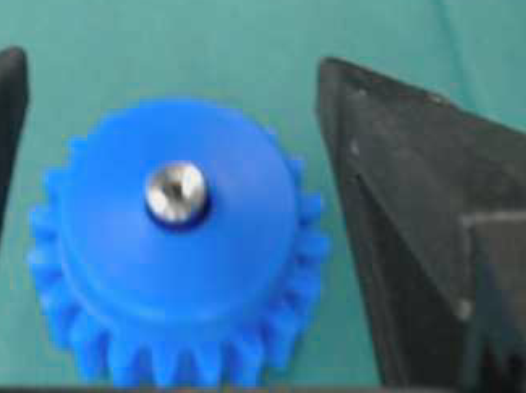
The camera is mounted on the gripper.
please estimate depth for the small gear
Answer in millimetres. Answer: 208 millimetres
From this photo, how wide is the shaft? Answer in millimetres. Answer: 12 millimetres
